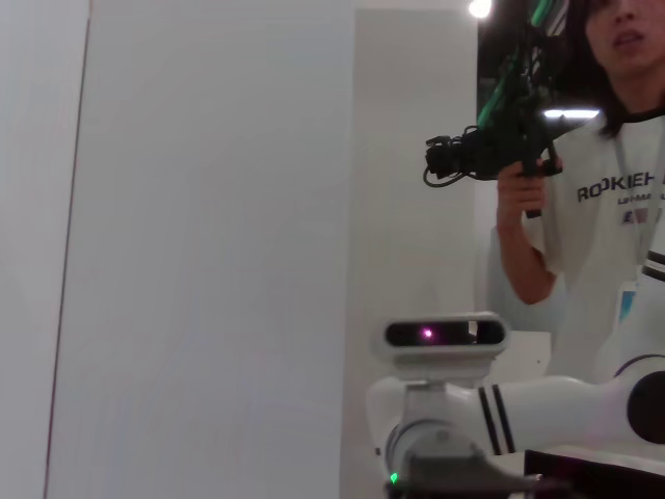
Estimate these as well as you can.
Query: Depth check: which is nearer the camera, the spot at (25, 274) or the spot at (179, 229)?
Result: the spot at (25, 274)
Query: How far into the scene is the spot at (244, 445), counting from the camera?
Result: 0.841 m
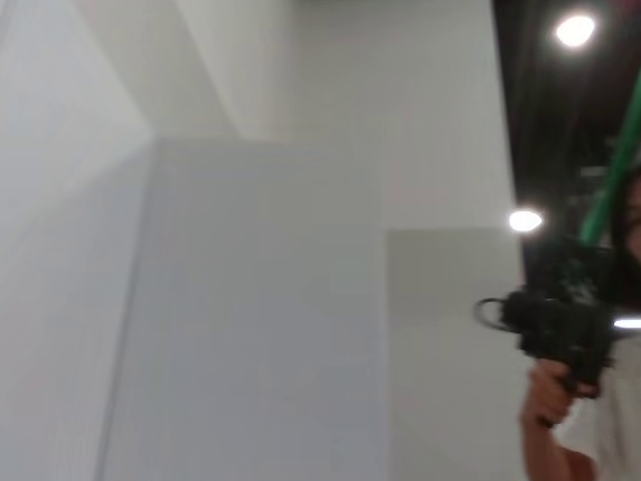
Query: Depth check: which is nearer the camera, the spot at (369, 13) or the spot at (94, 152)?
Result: the spot at (94, 152)
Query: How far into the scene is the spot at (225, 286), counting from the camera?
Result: 1.053 m
